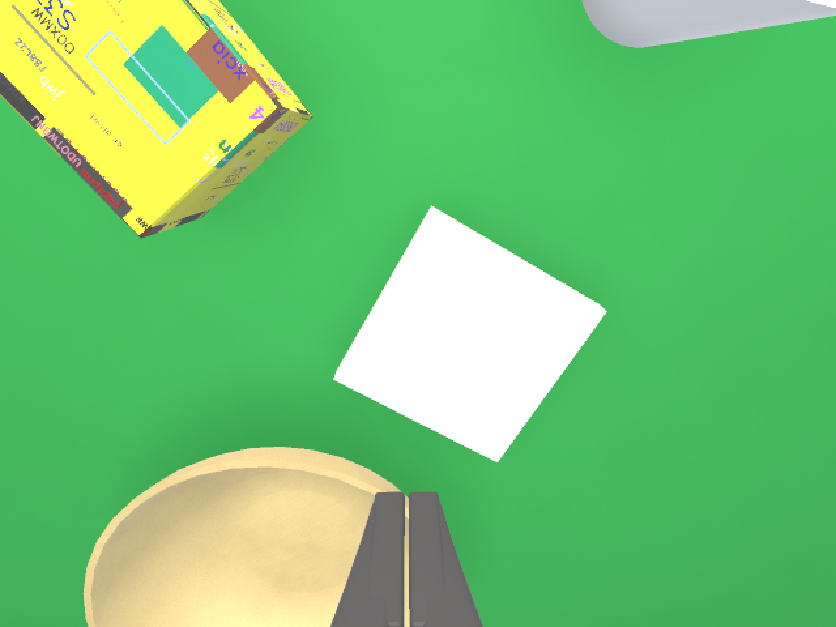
the tile at column 466, row 337 side relative to gripper (left/right) - right
fingertip-to-pixel column 77, row 84 lateral offset - left 0.09 m
pixel column 30, row 22 distance (gripper tips) - 0.17 m
the bowl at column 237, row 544 in-plane gripper correction - left 0.08 m, then down 0.10 m
the box at column 146, row 99 or pixel column 536, row 391 closer to end-of-arm tool - pixel column 536, row 391
